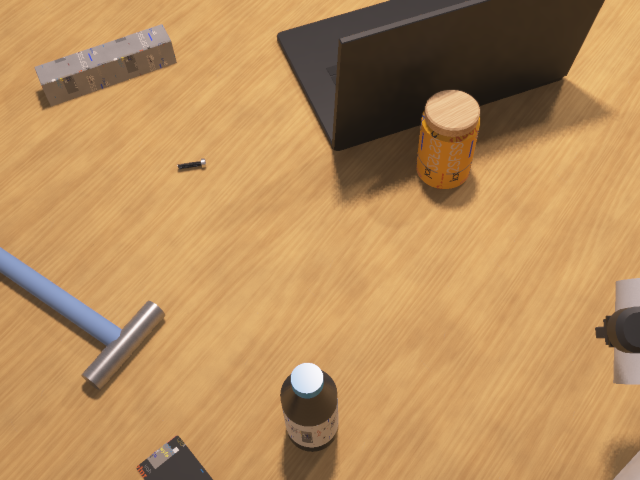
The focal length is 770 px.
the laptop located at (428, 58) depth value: 914 millimetres
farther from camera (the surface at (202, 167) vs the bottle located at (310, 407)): the surface at (202, 167)
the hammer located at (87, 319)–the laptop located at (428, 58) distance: 498 millimetres
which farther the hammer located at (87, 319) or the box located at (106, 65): the box
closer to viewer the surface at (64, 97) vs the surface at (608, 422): the surface at (608, 422)
